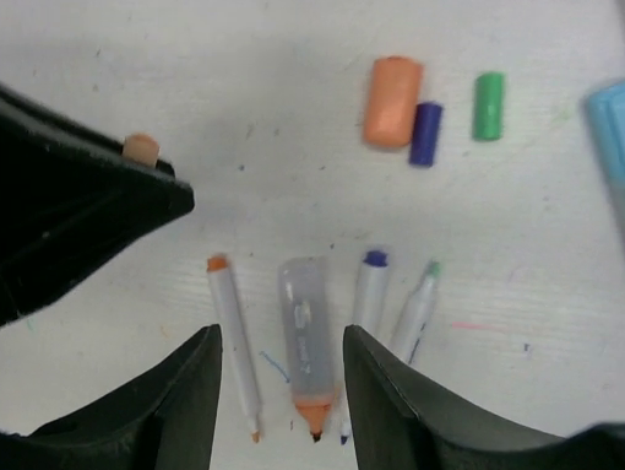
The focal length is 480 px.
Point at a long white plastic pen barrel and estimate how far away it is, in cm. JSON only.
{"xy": [219, 274], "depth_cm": 27.8}
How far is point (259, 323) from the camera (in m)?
0.28
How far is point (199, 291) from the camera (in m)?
0.28
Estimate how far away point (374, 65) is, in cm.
23.2
